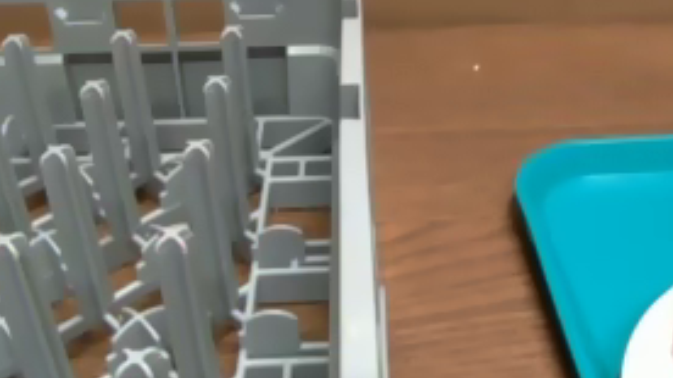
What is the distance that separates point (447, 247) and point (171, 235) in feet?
0.569

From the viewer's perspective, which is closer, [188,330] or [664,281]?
[188,330]

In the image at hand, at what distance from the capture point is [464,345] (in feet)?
1.090

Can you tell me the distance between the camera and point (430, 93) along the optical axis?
518 mm

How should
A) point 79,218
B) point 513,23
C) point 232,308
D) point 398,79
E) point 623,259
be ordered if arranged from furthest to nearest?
1. point 513,23
2. point 398,79
3. point 623,259
4. point 232,308
5. point 79,218

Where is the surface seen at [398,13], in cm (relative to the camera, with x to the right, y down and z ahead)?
(4.9, -13.7, 60.8)

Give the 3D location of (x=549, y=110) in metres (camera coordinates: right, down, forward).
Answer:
(0.134, -0.049, 0.493)

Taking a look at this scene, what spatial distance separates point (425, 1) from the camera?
60.3 cm

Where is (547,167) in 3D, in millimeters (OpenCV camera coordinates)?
(111, -12, 413)

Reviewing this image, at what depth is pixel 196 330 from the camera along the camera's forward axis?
0.268 metres

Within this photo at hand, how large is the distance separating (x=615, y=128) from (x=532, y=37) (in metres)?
0.137

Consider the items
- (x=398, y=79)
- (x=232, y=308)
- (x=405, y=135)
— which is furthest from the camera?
(x=398, y=79)

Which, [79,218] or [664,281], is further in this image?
[664,281]

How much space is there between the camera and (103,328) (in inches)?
13.32

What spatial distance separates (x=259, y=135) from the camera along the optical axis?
44.1cm

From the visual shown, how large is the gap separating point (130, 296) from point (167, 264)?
10.5cm

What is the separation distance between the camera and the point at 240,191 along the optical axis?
0.364 metres

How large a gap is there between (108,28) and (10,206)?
0.115 metres

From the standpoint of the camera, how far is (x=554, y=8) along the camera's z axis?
0.604 metres

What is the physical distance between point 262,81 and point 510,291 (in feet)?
0.601

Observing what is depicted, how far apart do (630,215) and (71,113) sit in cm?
31.0

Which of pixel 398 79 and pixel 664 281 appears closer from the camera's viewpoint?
pixel 664 281

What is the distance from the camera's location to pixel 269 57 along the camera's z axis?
1.438 feet
